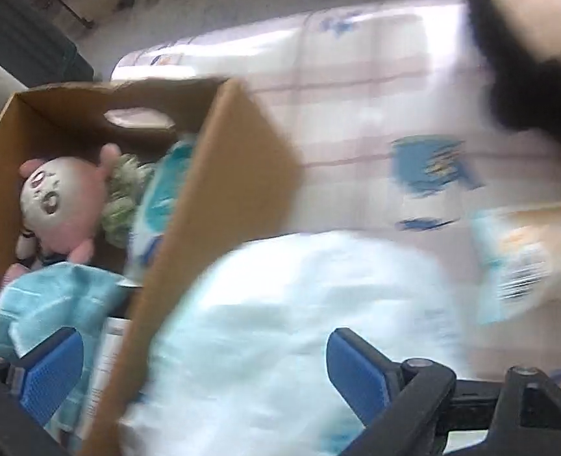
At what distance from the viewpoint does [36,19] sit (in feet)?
3.533

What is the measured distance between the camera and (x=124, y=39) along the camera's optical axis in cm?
131.0

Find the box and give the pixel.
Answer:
(229, 165)

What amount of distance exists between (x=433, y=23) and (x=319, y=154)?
15.7 cm

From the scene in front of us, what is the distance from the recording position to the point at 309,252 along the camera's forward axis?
24.3cm

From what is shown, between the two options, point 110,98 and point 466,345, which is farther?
point 110,98

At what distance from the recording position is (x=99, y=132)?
464 mm

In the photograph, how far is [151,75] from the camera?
53.7 cm

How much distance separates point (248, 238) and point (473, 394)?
0.793 feet

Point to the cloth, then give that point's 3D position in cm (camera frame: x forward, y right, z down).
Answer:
(359,100), at (38.7, 6.7, -10.4)

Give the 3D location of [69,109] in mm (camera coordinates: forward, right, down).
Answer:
(443, -209, -121)

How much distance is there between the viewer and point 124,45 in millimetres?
1301

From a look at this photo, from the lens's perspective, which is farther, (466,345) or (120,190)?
(120,190)

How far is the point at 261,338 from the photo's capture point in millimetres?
219

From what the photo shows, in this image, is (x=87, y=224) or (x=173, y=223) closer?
(x=173, y=223)

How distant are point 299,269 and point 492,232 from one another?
0.153 meters

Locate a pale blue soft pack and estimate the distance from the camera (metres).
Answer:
[294,321], 0.221 metres

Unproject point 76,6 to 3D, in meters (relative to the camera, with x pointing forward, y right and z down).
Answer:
(1.478, -0.698, -0.795)

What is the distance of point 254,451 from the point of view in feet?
0.639

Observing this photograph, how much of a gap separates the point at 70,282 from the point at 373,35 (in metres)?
0.336
